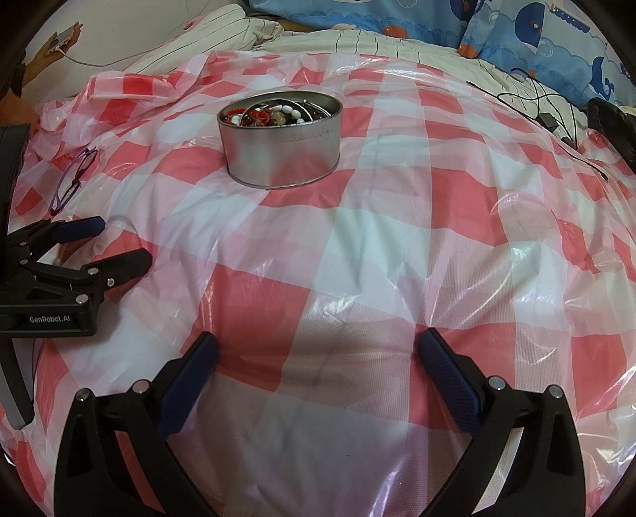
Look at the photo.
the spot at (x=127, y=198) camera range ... 157 millimeters
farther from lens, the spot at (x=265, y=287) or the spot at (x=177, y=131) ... the spot at (x=177, y=131)
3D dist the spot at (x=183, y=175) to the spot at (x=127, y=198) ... 60 millimeters
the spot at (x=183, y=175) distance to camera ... 164 millimeters
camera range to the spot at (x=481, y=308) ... 103 millimeters
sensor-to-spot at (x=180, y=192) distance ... 155 millimeters
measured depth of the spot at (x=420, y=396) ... 87 millimeters
